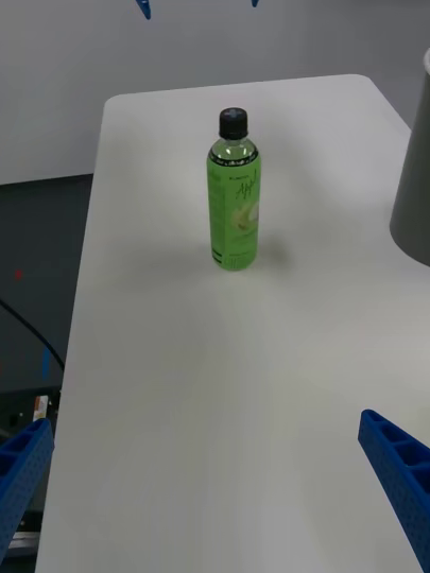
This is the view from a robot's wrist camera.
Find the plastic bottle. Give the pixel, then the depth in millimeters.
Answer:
(234, 193), 458 mm
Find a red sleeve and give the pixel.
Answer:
Not in view.
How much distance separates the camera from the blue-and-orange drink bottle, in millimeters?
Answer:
No blue-and-orange drink bottle visible.
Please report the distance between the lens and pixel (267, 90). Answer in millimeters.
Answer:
Approx. 907 mm.
